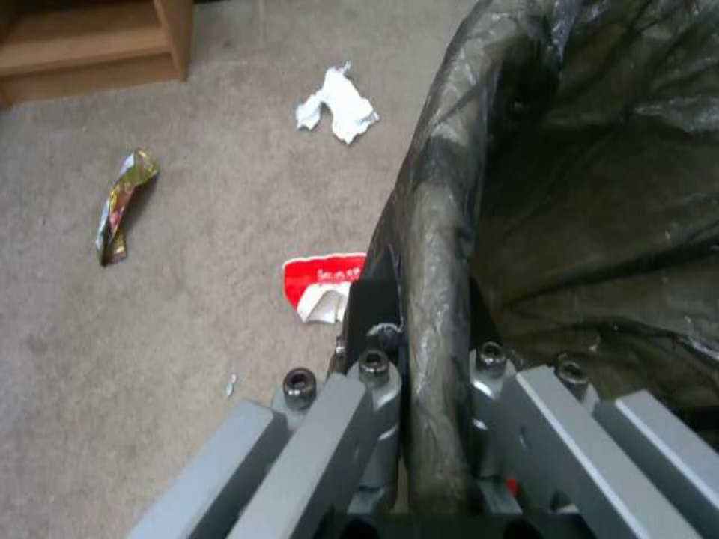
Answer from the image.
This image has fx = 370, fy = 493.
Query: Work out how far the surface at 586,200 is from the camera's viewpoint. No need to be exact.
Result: 21 cm
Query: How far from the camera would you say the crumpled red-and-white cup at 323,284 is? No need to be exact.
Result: 52 cm
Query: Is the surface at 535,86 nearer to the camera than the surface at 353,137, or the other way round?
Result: the surface at 535,86
